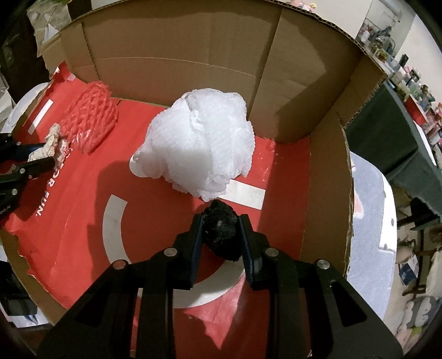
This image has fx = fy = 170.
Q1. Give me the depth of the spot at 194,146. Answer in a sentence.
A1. The range from the camera to the spot at 194,146 is 100 mm.

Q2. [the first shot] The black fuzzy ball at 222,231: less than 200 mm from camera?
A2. Yep

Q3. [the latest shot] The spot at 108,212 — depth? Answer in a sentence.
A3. The estimated depth of the spot at 108,212 from the camera is 126 mm.

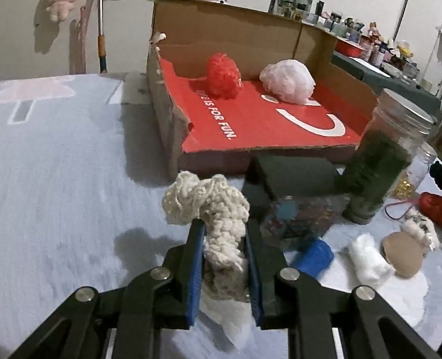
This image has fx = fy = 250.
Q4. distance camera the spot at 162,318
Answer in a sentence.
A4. The spot at 162,318 is at a depth of 69 mm.

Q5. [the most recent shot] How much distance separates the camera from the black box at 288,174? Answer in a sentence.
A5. By my estimate, the black box at 288,174 is 158 mm from the camera.

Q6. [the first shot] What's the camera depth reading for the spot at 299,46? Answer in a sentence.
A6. The distance from the camera to the spot at 299,46 is 84 mm.

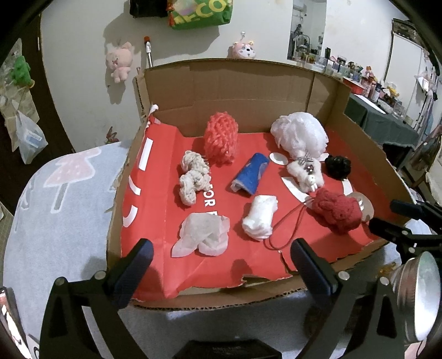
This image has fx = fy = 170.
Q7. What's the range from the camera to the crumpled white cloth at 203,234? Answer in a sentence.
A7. The distance from the camera to the crumpled white cloth at 203,234 comes out to 153 mm.

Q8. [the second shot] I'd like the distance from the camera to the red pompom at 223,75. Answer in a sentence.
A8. The depth at the red pompom at 223,75 is 339 mm.

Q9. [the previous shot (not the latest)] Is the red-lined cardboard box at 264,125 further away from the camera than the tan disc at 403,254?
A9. Yep

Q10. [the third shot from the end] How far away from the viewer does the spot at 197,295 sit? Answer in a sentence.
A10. The camera sees the spot at 197,295 at a depth of 109 mm.

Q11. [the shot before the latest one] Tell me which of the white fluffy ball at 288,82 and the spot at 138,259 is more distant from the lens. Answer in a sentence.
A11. From the camera's viewpoint, the farther of the white fluffy ball at 288,82 and the spot at 138,259 is the white fluffy ball at 288,82.

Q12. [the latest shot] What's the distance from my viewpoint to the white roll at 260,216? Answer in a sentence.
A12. From the lens, the white roll at 260,216 is about 165 mm away.

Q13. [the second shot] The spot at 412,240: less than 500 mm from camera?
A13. Yep

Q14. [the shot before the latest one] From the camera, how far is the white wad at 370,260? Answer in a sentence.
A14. The image puts the white wad at 370,260 at a depth of 172 mm.

